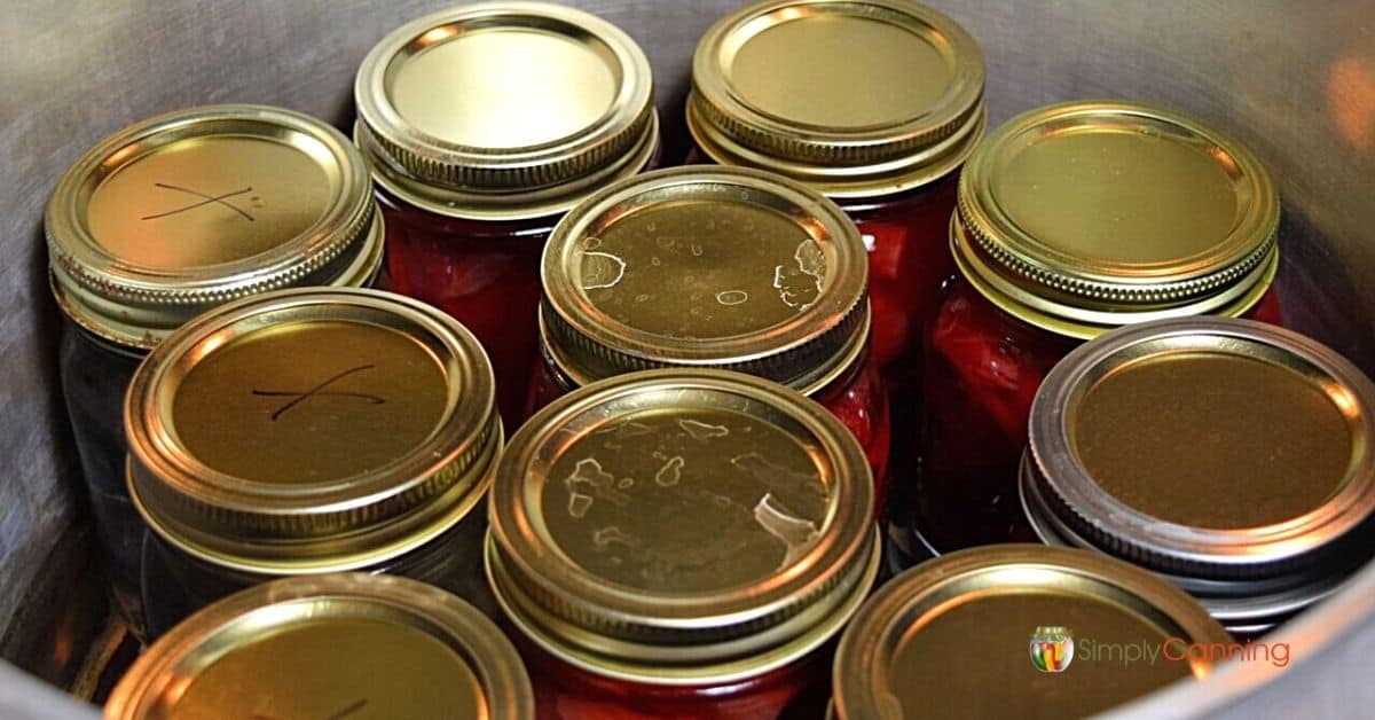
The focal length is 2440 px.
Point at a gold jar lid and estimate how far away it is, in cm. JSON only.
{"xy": [682, 527], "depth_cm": 45.2}
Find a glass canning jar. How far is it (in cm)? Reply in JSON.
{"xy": [188, 261], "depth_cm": 53.3}
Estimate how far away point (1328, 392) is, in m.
0.486
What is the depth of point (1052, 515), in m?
0.470
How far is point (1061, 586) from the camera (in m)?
0.447
